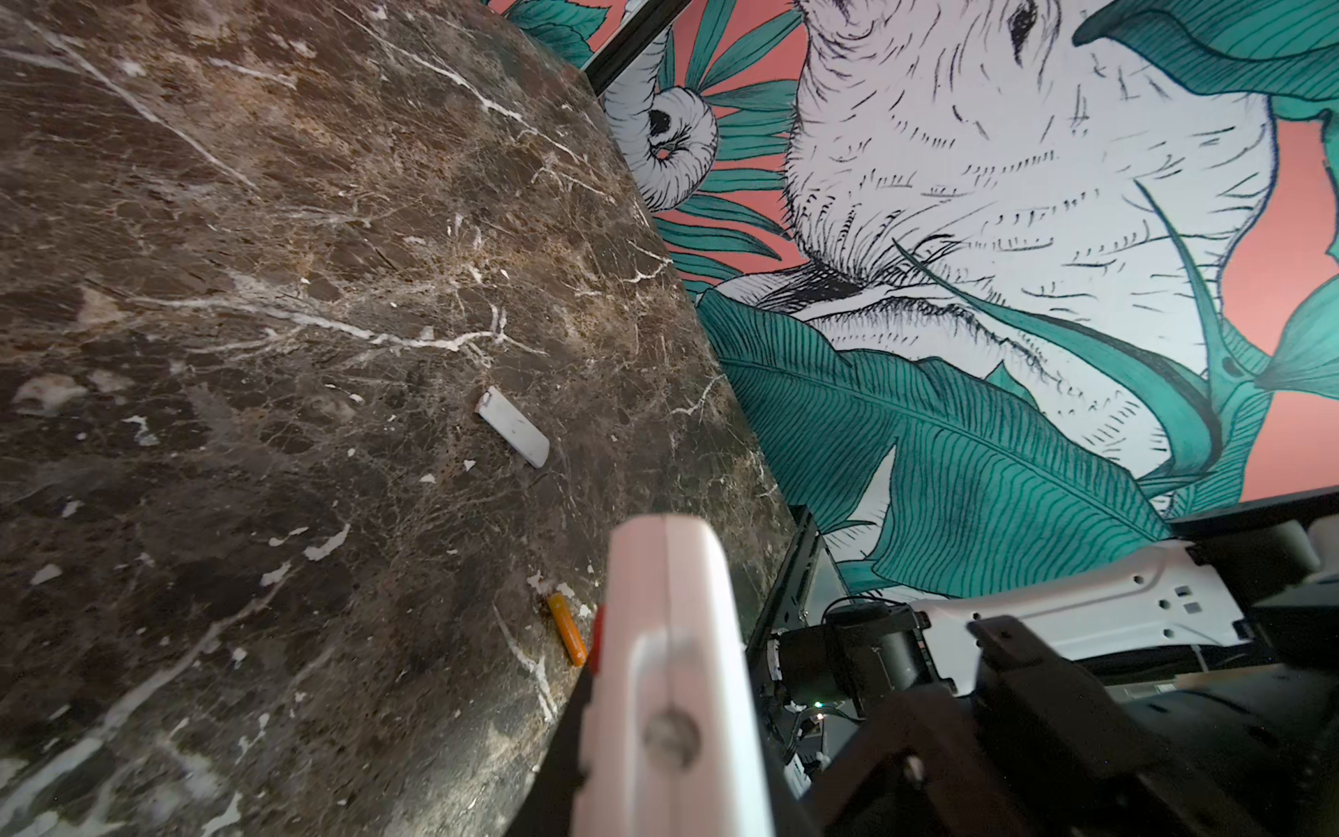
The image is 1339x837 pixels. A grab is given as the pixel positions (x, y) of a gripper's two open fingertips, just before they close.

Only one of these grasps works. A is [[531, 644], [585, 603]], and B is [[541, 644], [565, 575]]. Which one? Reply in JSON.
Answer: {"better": "A", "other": "slips"}

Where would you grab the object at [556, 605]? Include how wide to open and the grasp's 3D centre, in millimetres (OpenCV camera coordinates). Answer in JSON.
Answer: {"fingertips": [[543, 635], [574, 607]], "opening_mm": 30, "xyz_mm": [-60, 127, 295]}

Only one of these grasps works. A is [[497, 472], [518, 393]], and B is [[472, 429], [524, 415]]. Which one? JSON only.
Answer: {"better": "A", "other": "slips"}

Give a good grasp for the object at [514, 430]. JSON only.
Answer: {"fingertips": [[498, 458], [520, 404]]}

